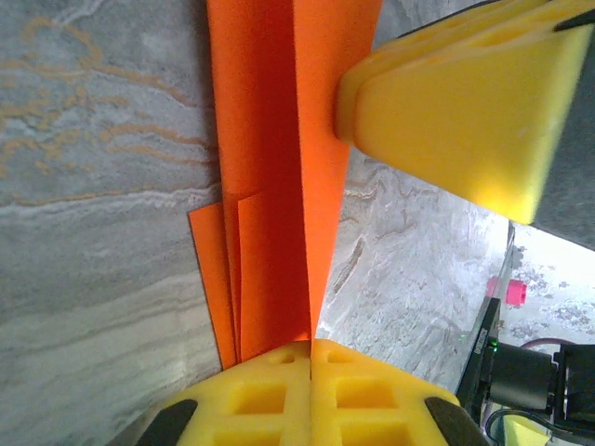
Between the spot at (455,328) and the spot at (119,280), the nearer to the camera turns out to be the spot at (119,280).
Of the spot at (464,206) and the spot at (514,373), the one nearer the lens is the spot at (464,206).
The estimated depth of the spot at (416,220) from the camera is 0.179 metres.
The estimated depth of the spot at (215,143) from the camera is 0.073 metres.
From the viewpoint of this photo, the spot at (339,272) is 0.120 metres away.
